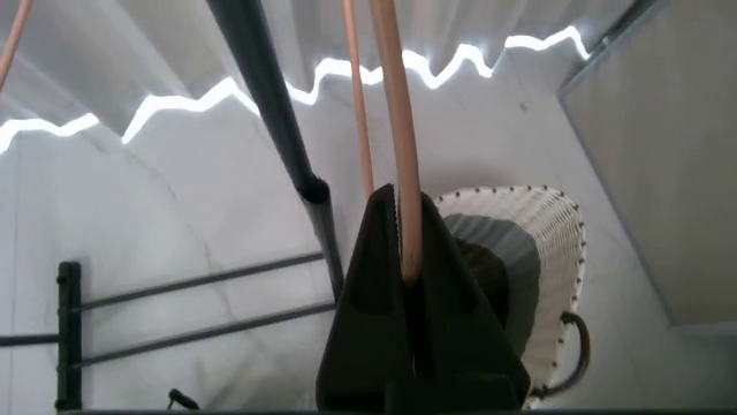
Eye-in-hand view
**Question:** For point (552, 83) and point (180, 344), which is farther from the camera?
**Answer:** point (552, 83)

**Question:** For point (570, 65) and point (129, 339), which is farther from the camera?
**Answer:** point (570, 65)

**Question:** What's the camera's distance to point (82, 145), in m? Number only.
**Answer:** 1.122

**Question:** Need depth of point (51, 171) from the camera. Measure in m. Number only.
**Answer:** 1.096

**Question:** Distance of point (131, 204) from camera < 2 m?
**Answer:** yes

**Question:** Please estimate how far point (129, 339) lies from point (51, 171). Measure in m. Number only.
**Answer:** 0.569

